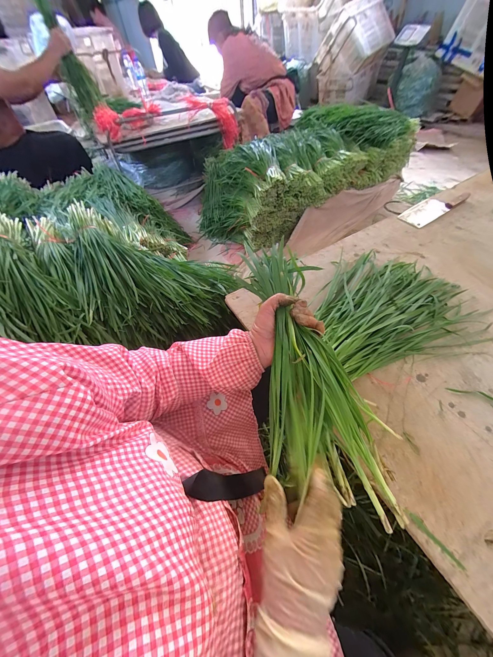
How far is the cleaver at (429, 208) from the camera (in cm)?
80.0
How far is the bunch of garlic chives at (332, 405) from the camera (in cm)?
33.9
